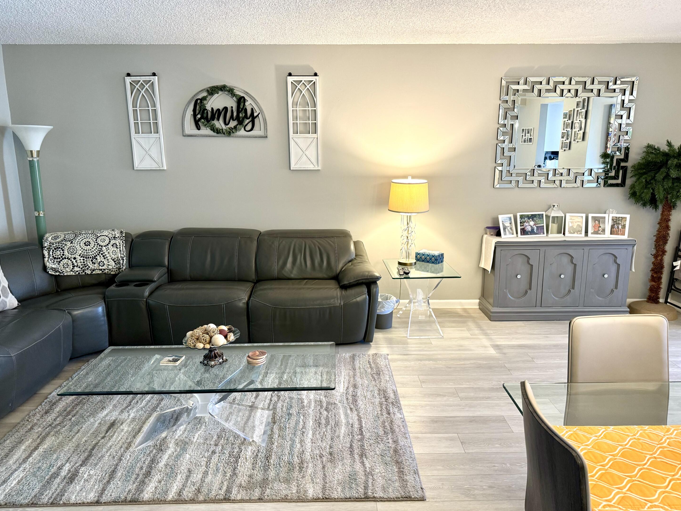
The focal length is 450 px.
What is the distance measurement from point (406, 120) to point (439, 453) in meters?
2.96

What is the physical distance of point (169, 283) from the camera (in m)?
3.80

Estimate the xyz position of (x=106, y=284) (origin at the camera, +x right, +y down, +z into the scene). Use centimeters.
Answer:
(-198, 25, 379)

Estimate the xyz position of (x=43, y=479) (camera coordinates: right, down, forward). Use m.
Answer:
(-1.39, 1.05, 2.11)

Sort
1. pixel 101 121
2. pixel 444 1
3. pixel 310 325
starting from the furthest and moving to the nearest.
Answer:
pixel 101 121, pixel 310 325, pixel 444 1

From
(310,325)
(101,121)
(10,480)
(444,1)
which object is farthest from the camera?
(101,121)

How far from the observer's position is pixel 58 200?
4.19 metres

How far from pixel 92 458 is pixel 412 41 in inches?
151

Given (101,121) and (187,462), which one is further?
(101,121)

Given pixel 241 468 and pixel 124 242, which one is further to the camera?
pixel 124 242

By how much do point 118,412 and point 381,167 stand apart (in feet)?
9.62

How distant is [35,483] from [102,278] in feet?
6.70

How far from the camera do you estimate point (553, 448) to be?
1.06 metres

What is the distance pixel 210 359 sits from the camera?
2454mm

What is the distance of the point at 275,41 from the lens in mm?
3836

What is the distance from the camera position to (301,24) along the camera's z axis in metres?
3.39

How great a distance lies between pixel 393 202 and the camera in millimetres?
3972

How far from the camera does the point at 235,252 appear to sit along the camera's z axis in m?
3.99

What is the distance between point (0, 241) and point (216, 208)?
188 cm

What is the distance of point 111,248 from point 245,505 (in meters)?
2.67

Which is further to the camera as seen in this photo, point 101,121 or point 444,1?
point 101,121

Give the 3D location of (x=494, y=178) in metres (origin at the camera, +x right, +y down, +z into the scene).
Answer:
(1.49, -0.74, 4.29)

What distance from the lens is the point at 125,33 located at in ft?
11.8
